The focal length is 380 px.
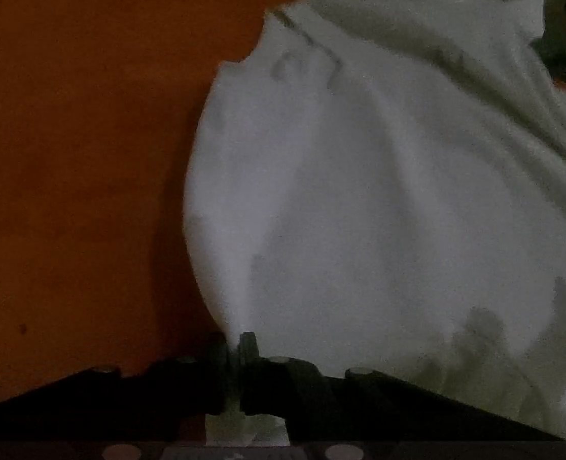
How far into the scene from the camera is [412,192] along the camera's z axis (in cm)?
23.6

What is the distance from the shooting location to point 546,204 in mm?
251

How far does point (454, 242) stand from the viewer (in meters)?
0.226

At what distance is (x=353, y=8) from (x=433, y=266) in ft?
0.924

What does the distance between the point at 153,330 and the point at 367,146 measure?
184mm

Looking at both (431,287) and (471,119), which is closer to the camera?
(431,287)

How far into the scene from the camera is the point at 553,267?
8.73 inches

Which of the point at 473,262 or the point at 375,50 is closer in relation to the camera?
the point at 473,262

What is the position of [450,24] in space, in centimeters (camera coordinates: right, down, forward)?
(18.4, -21.9, 33.5)

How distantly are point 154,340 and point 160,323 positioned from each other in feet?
0.033

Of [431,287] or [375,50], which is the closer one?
[431,287]

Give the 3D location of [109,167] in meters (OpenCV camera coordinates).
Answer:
(-0.122, -0.047, 0.250)

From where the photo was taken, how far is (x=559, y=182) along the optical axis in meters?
0.260

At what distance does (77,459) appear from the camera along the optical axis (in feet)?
0.159

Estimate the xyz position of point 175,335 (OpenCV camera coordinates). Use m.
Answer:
(-0.057, 0.056, 0.192)

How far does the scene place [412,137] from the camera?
272 millimetres

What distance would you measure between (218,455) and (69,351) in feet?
0.546

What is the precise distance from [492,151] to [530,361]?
0.169 m

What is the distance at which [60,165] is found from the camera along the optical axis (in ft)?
0.813

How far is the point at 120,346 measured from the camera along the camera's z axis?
0.185 meters

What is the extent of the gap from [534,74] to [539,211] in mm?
161
